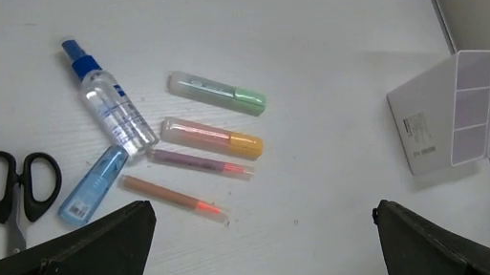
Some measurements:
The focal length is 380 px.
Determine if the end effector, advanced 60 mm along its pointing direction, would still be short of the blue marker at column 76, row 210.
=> Yes.
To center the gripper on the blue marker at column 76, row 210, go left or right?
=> Left.
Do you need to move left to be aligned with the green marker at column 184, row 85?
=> Yes.
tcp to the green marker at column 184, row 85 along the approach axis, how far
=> 25.4 cm.
